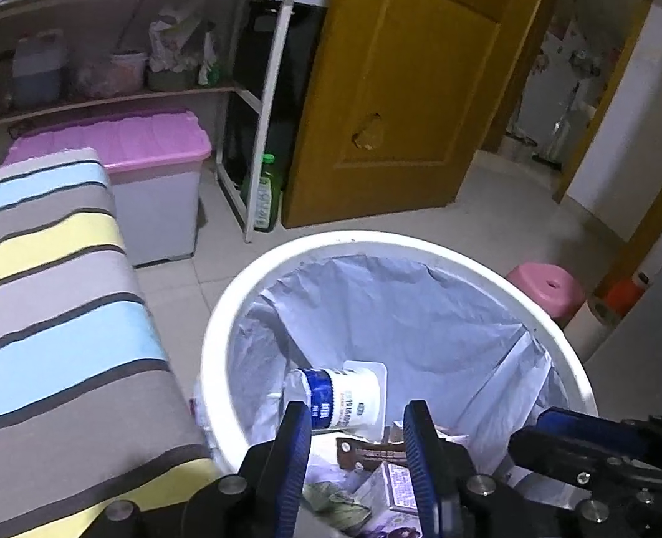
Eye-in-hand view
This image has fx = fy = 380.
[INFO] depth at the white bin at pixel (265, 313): 244mm
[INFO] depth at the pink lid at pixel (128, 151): 749mm
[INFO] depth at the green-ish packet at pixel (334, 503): 198mm
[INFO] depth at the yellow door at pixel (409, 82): 1067mm
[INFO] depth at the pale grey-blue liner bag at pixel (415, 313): 309mm
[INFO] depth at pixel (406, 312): 310mm
